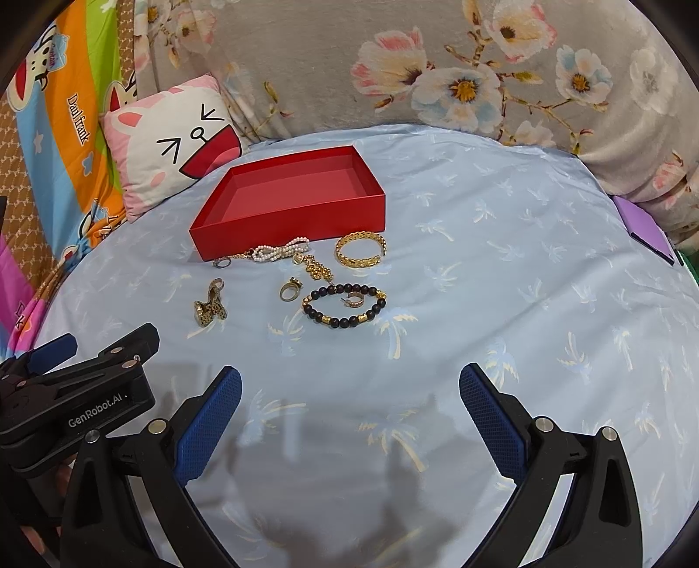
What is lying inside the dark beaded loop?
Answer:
A small ring is lying inside the dark beaded loop.
How far apart, point to point, are the cartoon pillow near x=175, y=140 and the point near x=209, y=308 in centimetres?
Answer:
51.1
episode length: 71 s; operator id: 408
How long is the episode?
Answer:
71 s
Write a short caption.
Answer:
A robotic gripper hovers over jewelry scattered on a bed.
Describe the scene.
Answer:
A black gripper with blue-padded jaws reaches over a bed covered in a pale blue palm-print sheet. Several pieces of jewelry, including a beaded bracelet and gold-coloured items, lie near an empty red tray. Behind them are a cartoon-face pillow, floral fabric and a colourful printed cloth.
Tell me how far into the scene the cartoon pillow near x=175, y=140 sits, measured from the camera. (in centimetres)
Answer:
46.4
closest to cam between the spot at pixel x=410, y=68 and the spot at pixel x=423, y=335?
Answer:
spot at pixel x=423, y=335
